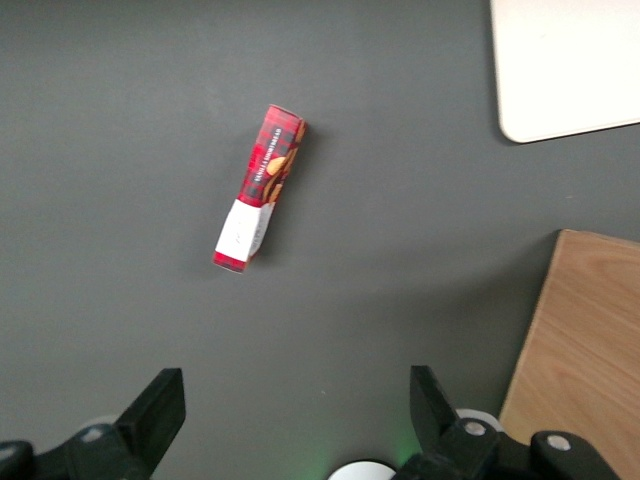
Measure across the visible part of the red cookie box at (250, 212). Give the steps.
Real span ≈ 20.7 cm
Edges: (229, 269), (289, 111)
Apparent span = √((289 − 229)² + (269 − 111)²) = 169 px
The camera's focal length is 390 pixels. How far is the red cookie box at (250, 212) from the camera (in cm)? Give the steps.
Distance from the camera = focal length × real span / apparent span = 390 × 20.7 / 169 = 47.8 cm
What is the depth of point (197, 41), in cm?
52.5
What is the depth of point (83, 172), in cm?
56.4
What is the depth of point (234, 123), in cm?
54.9
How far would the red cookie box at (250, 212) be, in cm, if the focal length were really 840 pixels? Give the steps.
Distance from the camera = focal length × real span / apparent span = 840 × 20.7 / 169 = 102.9 cm
